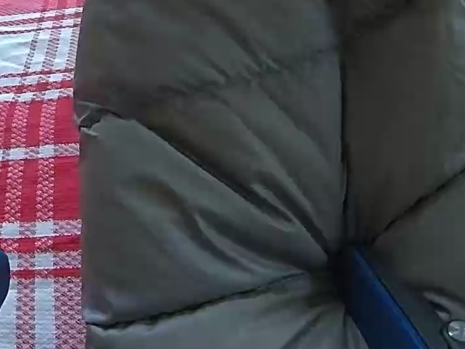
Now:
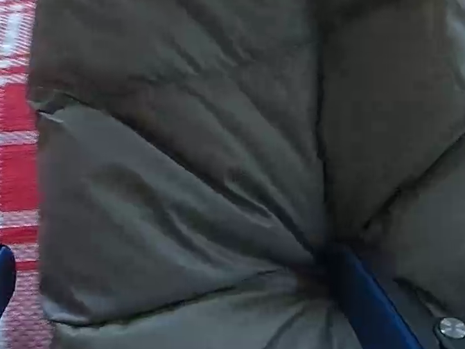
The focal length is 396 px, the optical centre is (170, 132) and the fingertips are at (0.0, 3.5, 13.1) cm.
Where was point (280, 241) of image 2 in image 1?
[301, 245]
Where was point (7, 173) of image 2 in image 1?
[59, 183]
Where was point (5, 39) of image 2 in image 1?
[57, 53]
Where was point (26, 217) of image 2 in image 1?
[78, 225]
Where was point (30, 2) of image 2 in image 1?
[79, 17]
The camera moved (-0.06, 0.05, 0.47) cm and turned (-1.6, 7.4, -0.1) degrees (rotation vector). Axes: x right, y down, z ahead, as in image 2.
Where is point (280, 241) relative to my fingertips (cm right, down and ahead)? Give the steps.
Match in image 1: (301, 245)
Lens distortion: too large to triangulate
Depth ≈ 9.5 cm
Right of the camera ≈ 2.8 cm
Down from the camera ≈ 2.8 cm
Offset = (right, down, depth) - fingertips = (2.8, 2.8, 9.5) - (0.0, 3.5, 13.1) = (2.8, -0.7, -3.6) cm
Would the fingertips close on that exact spot? maybe
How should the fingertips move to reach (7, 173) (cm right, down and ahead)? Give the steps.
Match in image 1: (59, 183)
Lens distortion: too large to triangulate
Depth ≈ 14.8 cm
Right of the camera ≈ -6.5 cm
Down from the camera ≈ 1.6 cm
Offset = (right, down, depth) - fingertips = (-6.5, 1.6, 14.8) - (0.0, 3.5, 13.1) = (-6.5, -1.9, 1.7) cm
Would the fingertips close on that exact spot? no
